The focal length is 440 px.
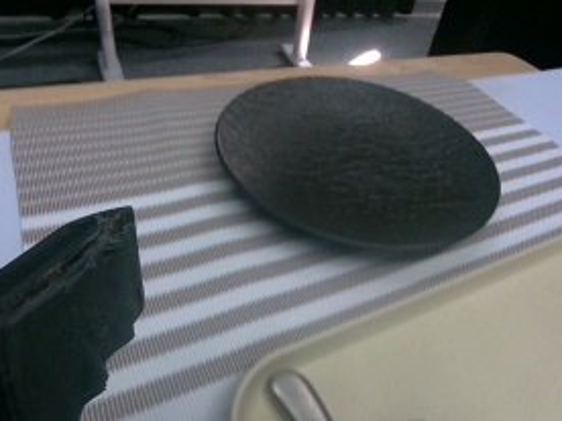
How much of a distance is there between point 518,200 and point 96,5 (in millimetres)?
1521

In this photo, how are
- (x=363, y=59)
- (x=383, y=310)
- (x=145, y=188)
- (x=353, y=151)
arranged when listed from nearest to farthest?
(x=383, y=310)
(x=145, y=188)
(x=353, y=151)
(x=363, y=59)

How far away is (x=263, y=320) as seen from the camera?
0.230 m

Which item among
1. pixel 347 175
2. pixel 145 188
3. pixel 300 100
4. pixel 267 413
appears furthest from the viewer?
pixel 300 100

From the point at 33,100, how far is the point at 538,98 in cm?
51.6

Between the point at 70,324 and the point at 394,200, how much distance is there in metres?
0.258

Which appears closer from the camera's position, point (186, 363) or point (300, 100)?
point (186, 363)

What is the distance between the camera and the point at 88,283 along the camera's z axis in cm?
7.3

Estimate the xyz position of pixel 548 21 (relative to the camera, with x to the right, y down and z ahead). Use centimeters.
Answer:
(75.3, -53.3, 117.5)

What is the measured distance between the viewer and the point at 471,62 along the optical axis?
59.5cm

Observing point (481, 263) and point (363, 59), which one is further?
point (363, 59)

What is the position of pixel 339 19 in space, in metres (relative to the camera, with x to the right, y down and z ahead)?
(0.322, -1.051, 2.402)

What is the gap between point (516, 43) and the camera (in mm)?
1277

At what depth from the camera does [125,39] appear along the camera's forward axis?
6.231 ft

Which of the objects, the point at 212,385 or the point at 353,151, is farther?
the point at 353,151

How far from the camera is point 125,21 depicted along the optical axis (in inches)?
78.39

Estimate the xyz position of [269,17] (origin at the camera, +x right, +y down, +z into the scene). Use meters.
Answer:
(-0.054, -1.001, 2.293)

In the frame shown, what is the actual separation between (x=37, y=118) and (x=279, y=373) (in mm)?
268

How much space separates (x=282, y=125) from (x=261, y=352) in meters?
0.187

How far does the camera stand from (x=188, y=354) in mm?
212

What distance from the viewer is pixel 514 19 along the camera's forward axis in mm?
1266

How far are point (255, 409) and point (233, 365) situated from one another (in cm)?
2.6

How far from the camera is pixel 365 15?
8.033ft
